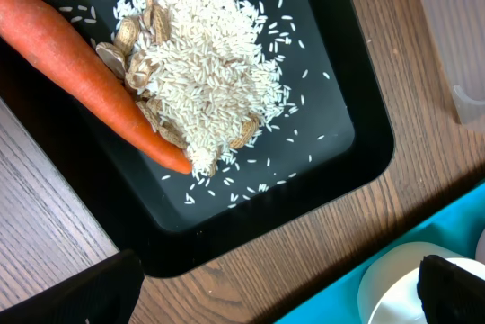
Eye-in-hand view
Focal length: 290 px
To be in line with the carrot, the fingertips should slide 12.6 cm left.
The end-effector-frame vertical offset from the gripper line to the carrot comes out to 7.1 cm up.
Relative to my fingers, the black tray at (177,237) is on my left.
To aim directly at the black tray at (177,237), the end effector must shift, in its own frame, down.
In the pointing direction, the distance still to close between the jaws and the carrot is 9.0 cm.
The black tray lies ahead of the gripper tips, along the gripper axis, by 10.1 cm.
